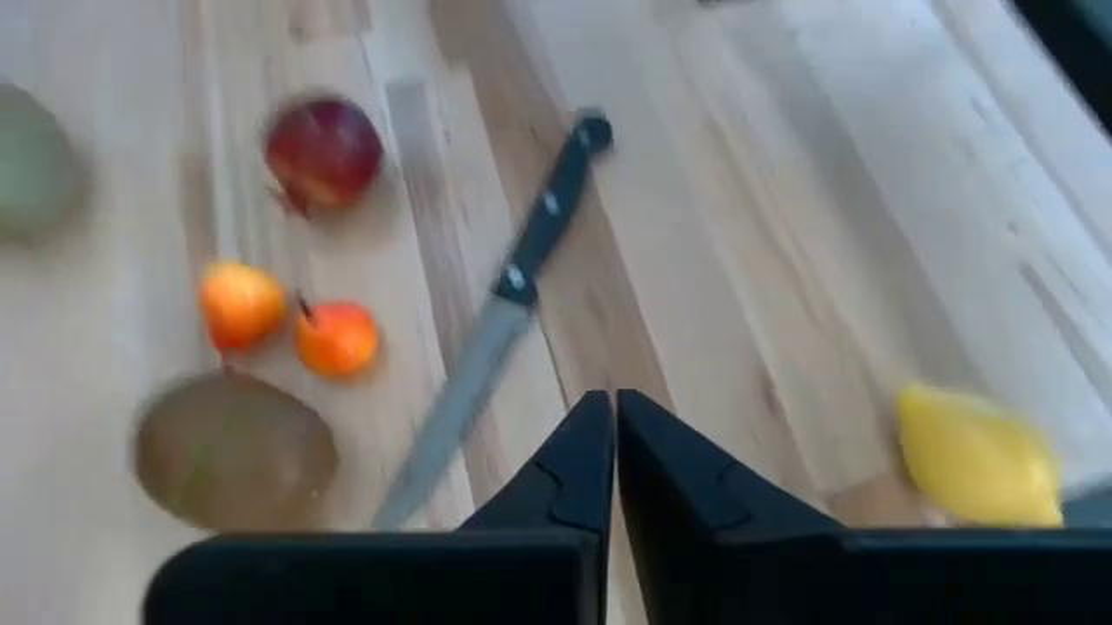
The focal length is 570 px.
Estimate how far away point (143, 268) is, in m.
0.249
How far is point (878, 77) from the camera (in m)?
0.304
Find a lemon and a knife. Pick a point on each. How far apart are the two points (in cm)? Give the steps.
Lemon: pixel (982, 462), depth ~ 19.5 cm
Knife: pixel (511, 302), depth ~ 24.2 cm
Gap in the image plane ~ 17.8 cm
Depth gap = 24.2 - 19.5 = 4.7 cm
Total distance = sqrt(gap in the image plane**2 + depth gap**2) = sqrt(17.8**2 + 4.7**2) = 18.4 cm
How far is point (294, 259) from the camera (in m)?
0.253
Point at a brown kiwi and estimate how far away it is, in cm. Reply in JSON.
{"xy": [237, 460], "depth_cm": 17.9}
